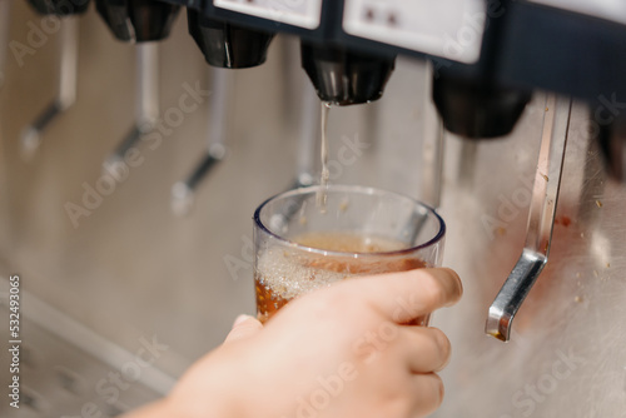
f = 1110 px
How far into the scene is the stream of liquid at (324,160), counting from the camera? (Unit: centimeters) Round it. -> 54 cm.
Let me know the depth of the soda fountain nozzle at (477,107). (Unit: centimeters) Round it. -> Around 46 cm.
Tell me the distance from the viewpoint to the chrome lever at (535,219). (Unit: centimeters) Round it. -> It's roughly 53 cm from the lens.
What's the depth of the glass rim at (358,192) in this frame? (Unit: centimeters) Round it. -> Close to 56 cm.
